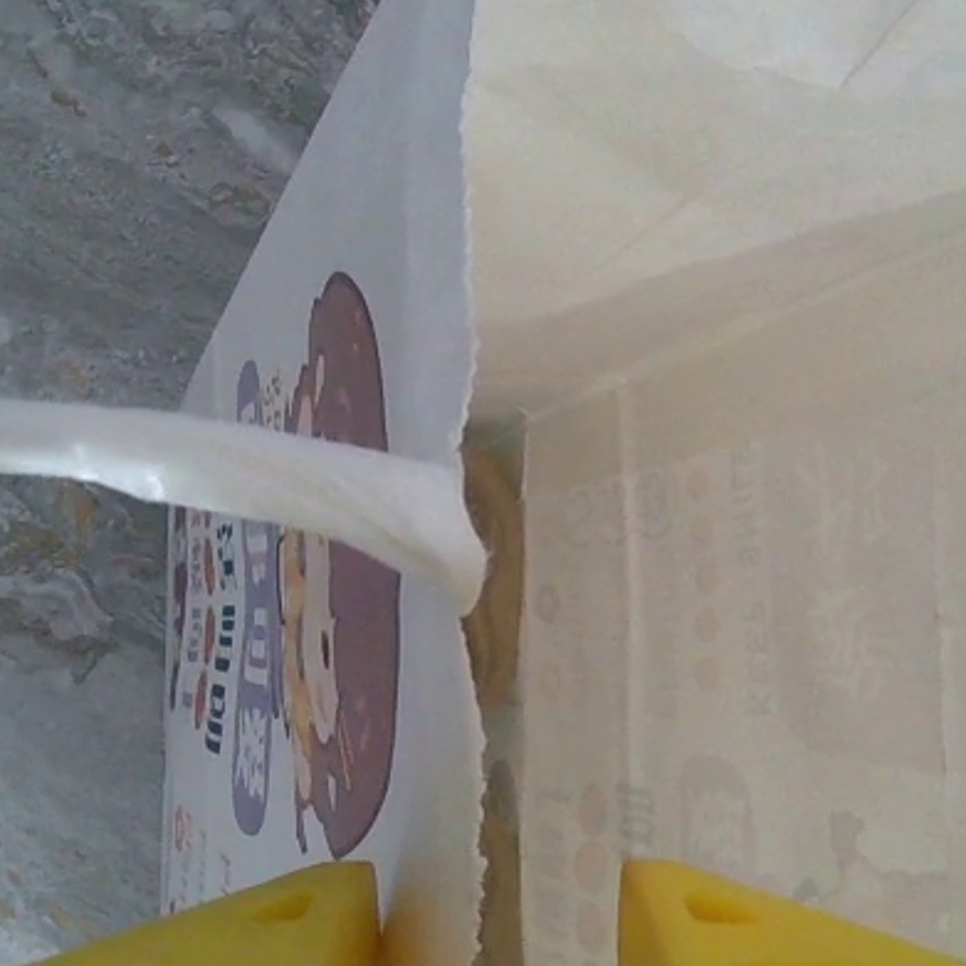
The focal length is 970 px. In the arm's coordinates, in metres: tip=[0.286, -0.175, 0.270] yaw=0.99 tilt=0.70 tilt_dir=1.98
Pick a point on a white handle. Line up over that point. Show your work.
White handle: at (399, 507)
Where the gripper would land: (177, 745)
Error right in the image ≈ -0.016 m (measured in the arm's xy plane; from this camera angle, the point appears right of the landing spot)
Error up in the image ≈ 0.036 m
Image right, in the arm's axes = (cos(yaw), sin(yaw)) = (cos(0.99), sin(0.99)) = (0.549, 0.836)
Image up, in the arm's axes = (-sin(yaw), cos(yaw)) = (-0.836, 0.549)
Move = error right · image right + error up · image up = -0.016 · (0.549, 0.836) + 0.036 · (-0.836, 0.549) = (-0.039, 0.006) m
New position = tip + move = (0.286, -0.175) + (-0.039, 0.006) = (0.247, -0.169) m
Distance to move = √((-0.039)² + 0.006²) = 0.039 m
Already lined up (within 0.02 m)? 0.039 ≥ 0.02, so no
